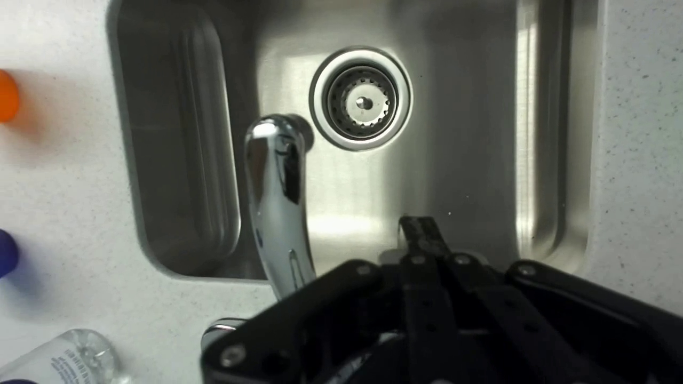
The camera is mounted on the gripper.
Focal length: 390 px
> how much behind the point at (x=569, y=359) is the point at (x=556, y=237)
29.9 centimeters.
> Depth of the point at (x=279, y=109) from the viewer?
47.4 centimeters.
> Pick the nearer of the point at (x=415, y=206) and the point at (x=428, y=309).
The point at (x=428, y=309).
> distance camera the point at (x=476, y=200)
43.1 centimeters.
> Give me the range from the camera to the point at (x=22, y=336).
43.6 centimeters.
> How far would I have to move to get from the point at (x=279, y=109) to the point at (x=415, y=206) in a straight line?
20.0 centimeters.
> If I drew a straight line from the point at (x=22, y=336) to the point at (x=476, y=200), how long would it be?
52.5 centimeters.
